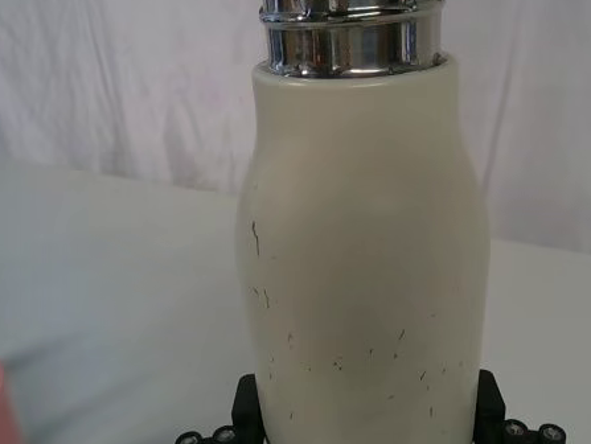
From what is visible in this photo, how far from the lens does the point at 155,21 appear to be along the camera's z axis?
0.654 metres

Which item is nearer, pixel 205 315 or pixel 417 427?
pixel 417 427

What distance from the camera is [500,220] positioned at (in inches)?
20.95

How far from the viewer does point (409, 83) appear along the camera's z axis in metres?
0.107

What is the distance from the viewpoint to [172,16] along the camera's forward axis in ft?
2.090

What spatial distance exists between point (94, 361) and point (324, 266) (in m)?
0.323

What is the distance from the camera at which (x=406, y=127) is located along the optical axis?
4.31 inches

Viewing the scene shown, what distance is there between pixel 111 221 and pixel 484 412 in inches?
20.60

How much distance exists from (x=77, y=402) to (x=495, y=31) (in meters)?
0.447

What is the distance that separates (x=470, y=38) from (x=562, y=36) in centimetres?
8.1

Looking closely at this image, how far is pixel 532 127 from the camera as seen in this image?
47.6 centimetres

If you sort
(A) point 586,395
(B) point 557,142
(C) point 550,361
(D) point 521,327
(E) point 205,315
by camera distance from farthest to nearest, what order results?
(B) point 557,142 > (E) point 205,315 > (D) point 521,327 > (C) point 550,361 > (A) point 586,395

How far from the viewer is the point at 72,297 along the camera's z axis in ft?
1.535

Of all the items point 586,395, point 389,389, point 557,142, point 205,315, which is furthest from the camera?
point 557,142

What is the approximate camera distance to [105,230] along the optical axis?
0.582 metres

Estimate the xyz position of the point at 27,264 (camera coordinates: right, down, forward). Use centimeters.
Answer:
(-25.9, 4.2, 53.0)

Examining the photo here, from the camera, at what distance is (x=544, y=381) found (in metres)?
0.321

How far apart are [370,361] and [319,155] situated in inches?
2.09

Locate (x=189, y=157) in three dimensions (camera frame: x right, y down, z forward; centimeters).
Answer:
(-14.2, -8.7, 72.6)

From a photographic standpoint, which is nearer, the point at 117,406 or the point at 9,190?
the point at 117,406

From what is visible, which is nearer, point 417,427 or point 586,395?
point 417,427

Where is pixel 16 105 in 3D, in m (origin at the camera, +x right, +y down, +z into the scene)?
(-0.433, -0.183, 0.853)

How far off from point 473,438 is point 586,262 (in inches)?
13.70
